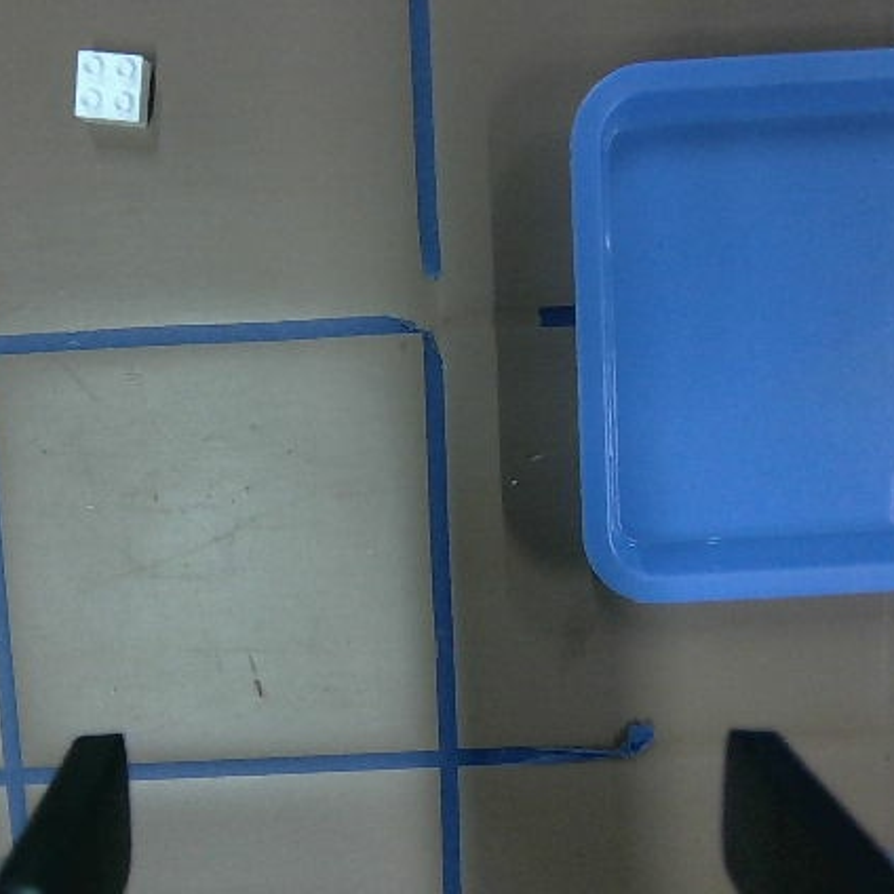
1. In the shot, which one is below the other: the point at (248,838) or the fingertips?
The point at (248,838)
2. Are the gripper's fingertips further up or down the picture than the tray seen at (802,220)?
Down
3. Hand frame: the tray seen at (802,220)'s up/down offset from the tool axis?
Up: 10.6cm
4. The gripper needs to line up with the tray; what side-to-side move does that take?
Right: 21.3cm
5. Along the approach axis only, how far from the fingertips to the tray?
35.6cm
